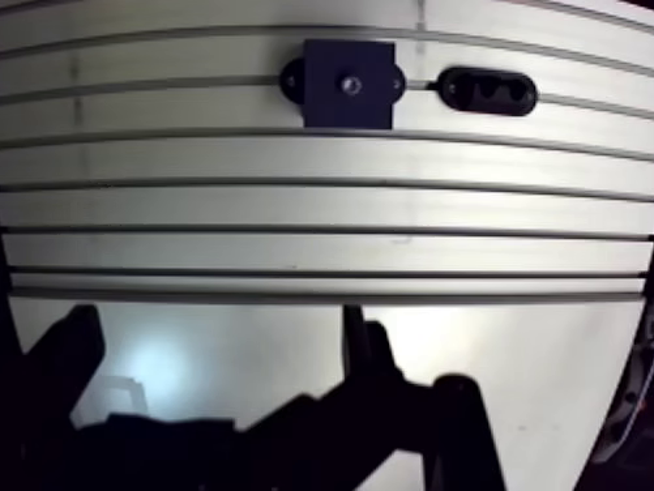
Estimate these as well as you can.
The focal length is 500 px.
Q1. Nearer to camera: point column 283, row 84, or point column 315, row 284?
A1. point column 283, row 84

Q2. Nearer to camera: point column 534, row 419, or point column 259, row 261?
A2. point column 259, row 261

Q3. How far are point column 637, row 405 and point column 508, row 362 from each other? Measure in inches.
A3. 9.3 in

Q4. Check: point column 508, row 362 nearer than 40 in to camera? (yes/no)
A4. yes

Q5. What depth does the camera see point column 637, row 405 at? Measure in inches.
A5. 23.0 in

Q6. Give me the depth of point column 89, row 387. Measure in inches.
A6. 22.0 in

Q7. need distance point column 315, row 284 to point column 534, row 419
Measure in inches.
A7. 14.1 in

